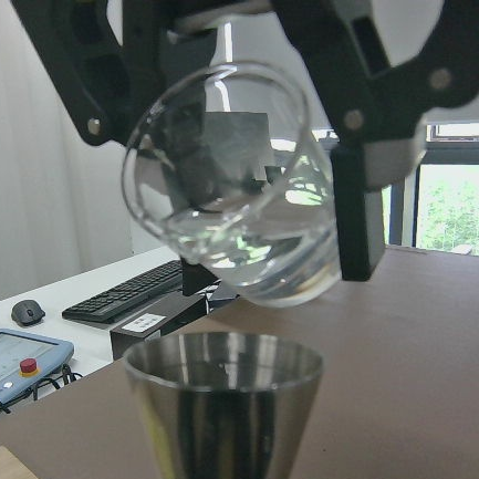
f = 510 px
[request] If this photo were placed immediately to the right of another photo, would the keyboard located at <105, 306> be closer to the join than to this photo's outer edge?
A: no B: yes
[reply] B
[request] With depth measured from the camera, does `depth(the cup located at <228, 176>) < depth(the jigger located at <226, 398>)` hold?
A: no B: yes
[reply] A
[request] Would the cup located at <228, 176> need a longer hook than the jigger located at <226, 398> to pull it in to the camera?
A: no B: yes
[reply] B
[request] If objects were handed over in order from the top of the image to the bottom, which of the cup located at <228, 176> or the jigger located at <226, 398> would be handed over first?
A: the jigger B: the cup
[reply] B
[request] After a quarter turn clockwise of the image, which of the jigger located at <226, 398> or the cup located at <228, 176> lies closer to the right edge?
A: the jigger B: the cup
[reply] B
[request] Which half, top or bottom, does the keyboard located at <105, 306> occupy after the frame is given a three-quarter turn anticlockwise?
A: top B: bottom
[reply] A
